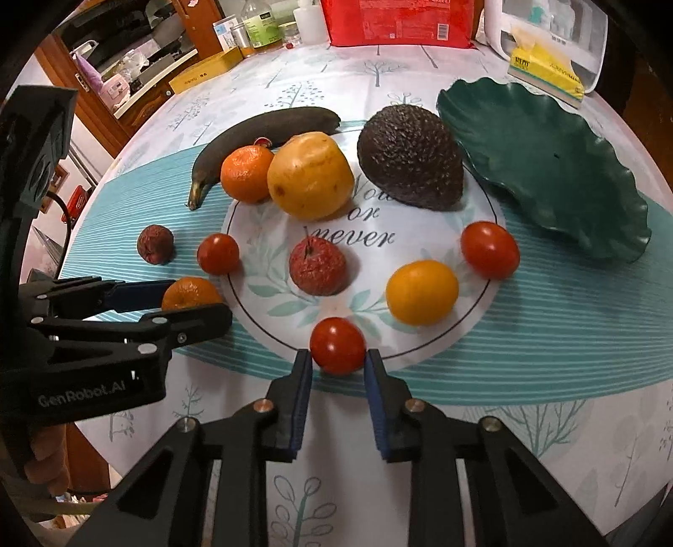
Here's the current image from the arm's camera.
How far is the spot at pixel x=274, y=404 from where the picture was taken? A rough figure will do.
Maybe 78 mm.

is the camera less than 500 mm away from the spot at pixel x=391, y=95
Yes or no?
Yes

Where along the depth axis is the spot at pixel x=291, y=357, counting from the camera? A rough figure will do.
Roughly 135 mm from the viewpoint.

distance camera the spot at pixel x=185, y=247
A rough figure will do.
182 mm.

